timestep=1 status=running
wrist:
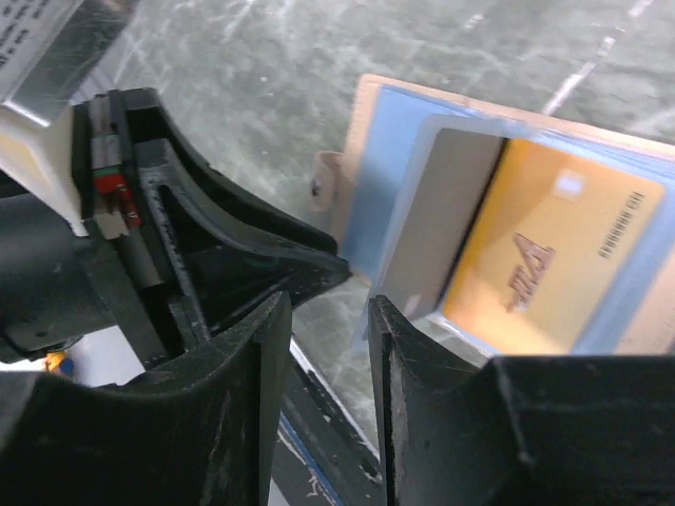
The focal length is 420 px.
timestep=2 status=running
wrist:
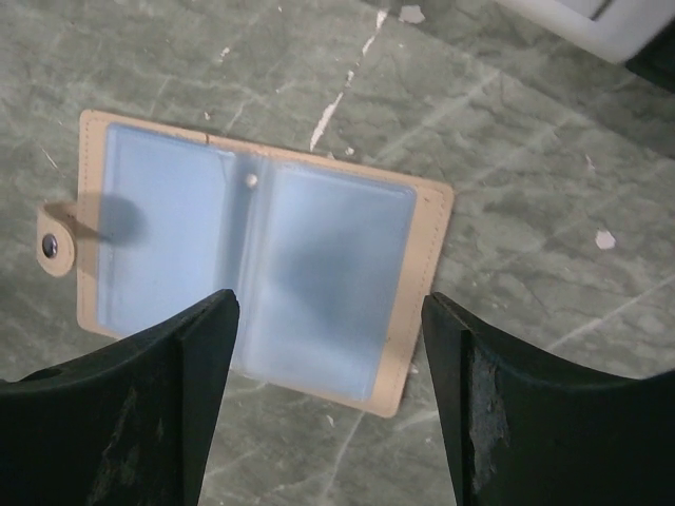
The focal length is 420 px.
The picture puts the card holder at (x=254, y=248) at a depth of 18 cm.
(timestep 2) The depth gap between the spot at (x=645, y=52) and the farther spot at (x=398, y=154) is 5 cm.
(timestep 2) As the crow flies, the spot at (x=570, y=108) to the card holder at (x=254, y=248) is 13 cm.
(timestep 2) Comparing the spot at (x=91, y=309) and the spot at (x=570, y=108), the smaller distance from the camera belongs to the spot at (x=570, y=108).
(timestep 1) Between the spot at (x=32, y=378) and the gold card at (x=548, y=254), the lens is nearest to the spot at (x=32, y=378).
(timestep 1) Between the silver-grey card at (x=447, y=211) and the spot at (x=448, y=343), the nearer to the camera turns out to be the silver-grey card at (x=447, y=211).
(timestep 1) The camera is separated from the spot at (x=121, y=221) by 12 cm.
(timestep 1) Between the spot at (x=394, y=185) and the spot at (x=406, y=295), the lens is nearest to the spot at (x=406, y=295).
